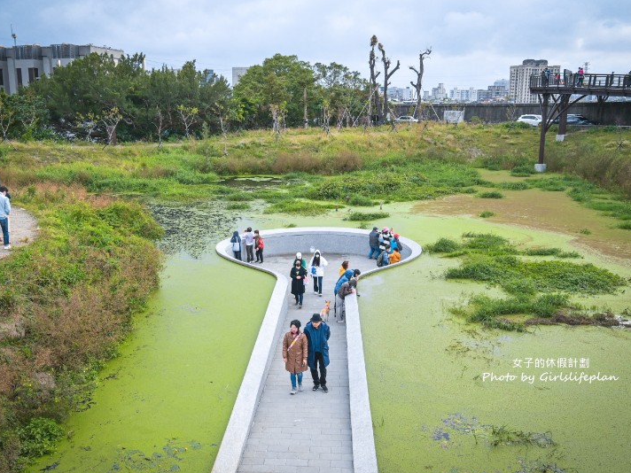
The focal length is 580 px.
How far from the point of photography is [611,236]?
19.0 m

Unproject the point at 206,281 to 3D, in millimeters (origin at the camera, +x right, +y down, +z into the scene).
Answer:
(-2767, 1131, 14511)

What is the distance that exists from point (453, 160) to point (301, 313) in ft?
89.0

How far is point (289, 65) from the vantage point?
188ft

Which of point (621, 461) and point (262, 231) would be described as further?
point (262, 231)

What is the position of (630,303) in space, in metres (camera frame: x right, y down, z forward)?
(6.88, 1.46, 12.85)

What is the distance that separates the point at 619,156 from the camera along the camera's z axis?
98.4ft

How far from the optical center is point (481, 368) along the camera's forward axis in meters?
9.90

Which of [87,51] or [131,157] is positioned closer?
[131,157]

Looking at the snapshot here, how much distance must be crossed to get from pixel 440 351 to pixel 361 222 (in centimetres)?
1086

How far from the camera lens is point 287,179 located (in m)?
32.8

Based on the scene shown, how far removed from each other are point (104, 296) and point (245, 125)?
133 ft

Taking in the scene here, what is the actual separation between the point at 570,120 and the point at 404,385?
40104 millimetres

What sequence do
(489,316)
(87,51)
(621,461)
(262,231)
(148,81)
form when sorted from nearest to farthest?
(621,461) → (489,316) → (262,231) → (148,81) → (87,51)

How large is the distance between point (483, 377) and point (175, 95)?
37.5 meters

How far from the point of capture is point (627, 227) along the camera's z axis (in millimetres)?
19939

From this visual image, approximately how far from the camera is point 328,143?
129 feet

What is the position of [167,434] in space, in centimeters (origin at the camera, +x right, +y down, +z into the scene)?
(-208, 277, 802)

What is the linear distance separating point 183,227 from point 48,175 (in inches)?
437

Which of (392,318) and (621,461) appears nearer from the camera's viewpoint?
(621,461)

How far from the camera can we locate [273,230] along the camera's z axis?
19372 mm

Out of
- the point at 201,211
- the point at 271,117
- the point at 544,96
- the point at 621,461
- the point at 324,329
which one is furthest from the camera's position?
the point at 271,117

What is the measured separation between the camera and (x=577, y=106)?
4588 cm
